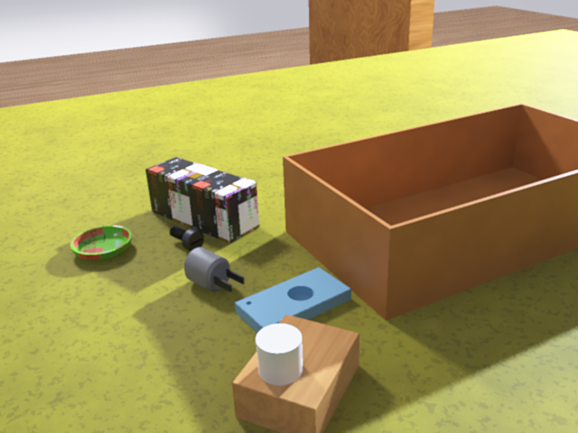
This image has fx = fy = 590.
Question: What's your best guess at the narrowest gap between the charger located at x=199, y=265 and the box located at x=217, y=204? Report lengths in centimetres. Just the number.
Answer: 4.6

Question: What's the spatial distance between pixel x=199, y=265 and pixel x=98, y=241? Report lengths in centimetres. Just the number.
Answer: 13.2

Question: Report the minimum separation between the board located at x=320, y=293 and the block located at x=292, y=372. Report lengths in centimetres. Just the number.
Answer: 1.4

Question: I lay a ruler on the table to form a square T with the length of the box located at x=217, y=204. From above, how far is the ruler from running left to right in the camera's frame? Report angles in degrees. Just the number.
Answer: 50

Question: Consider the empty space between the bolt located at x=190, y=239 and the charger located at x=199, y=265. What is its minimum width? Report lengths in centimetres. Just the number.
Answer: 3.3

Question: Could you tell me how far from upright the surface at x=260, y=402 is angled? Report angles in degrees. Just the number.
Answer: 0

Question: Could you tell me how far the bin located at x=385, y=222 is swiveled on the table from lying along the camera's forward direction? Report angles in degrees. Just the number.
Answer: 63

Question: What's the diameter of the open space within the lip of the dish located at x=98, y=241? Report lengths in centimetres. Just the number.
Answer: 4.7

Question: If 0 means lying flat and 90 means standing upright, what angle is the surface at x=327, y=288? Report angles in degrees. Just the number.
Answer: 0

